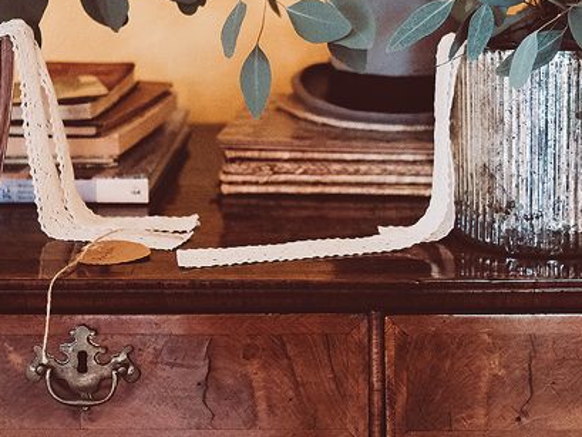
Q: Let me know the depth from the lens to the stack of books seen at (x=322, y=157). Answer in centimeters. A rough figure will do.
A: ~134 centimeters.
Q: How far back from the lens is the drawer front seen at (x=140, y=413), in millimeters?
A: ~1190 millimeters.
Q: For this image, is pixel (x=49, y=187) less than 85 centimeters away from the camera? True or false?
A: False.
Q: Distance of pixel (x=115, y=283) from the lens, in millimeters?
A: ~1170 millimeters.
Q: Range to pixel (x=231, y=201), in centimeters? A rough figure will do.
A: ~135 centimeters.
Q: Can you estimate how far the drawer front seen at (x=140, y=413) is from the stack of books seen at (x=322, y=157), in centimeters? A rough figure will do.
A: ~28 centimeters.
